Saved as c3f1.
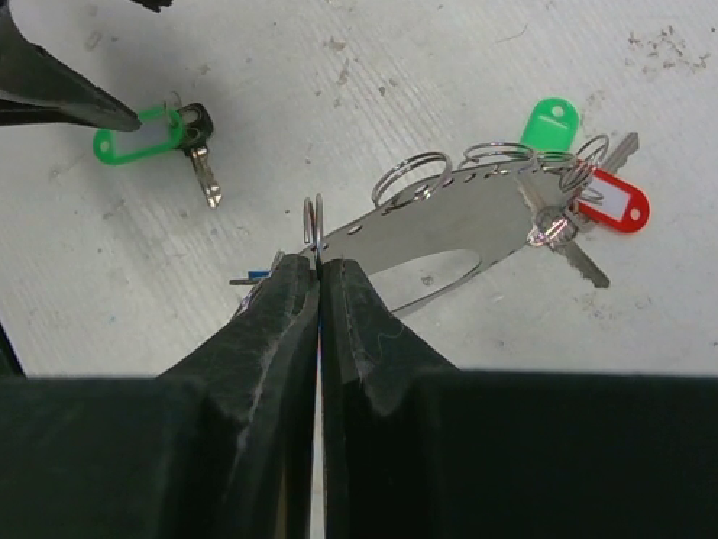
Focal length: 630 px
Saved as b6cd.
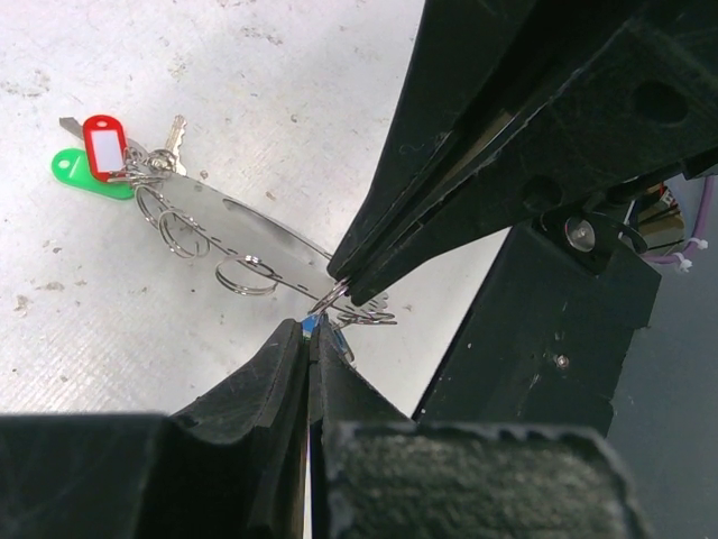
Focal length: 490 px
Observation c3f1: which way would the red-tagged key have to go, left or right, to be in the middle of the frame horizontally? Left
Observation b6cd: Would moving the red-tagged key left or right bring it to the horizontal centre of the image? Right
